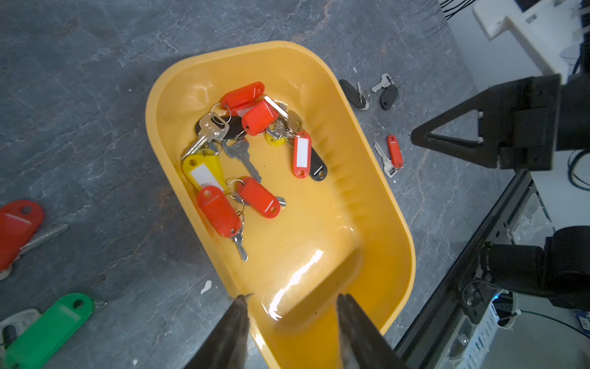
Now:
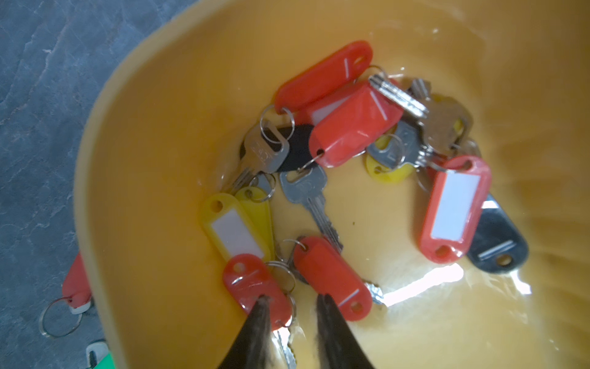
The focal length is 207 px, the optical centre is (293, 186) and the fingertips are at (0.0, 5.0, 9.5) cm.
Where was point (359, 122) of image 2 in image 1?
[263, 115]
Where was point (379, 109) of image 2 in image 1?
[269, 111]
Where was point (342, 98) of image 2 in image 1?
[251, 106]
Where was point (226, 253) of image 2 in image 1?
[199, 187]
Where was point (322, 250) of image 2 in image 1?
[252, 182]
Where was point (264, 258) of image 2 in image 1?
[220, 187]
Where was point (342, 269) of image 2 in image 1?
[263, 190]
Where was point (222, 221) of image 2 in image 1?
[196, 169]
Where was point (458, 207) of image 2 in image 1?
[304, 152]
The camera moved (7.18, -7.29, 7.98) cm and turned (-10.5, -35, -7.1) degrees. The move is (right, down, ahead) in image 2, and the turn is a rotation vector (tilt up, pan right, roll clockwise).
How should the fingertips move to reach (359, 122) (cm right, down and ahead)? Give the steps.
Match in image 1: (263, 115)
Lens distortion: small, but non-square pixels can throw off triangulation
Depth: about 9.4 cm
Right of the camera: about 3.1 cm
Down from the camera: about -2.7 cm
From the fingertips = (right, down, depth) - fingertips = (3.1, -2.7, 9.4) - (0.0, 5.0, 9.5) = (3.1, -7.7, -0.1) cm
Between the fingers? no
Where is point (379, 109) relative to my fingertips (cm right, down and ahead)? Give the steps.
Match in image 1: (269, 111)
Lens distortion: small, but non-square pixels can throw off triangulation
Depth: about 9.3 cm
Right of the camera: about 3.9 cm
Down from the camera: about -3.3 cm
From the fingertips = (right, down, depth) - fingertips = (3.9, -3.3, 9.3) - (0.0, 5.0, 9.5) = (3.9, -8.3, -0.2) cm
Between the fingers? no
